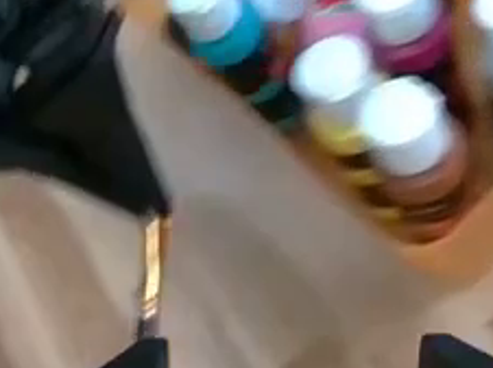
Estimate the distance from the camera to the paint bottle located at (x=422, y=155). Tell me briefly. About 240 mm from the camera.
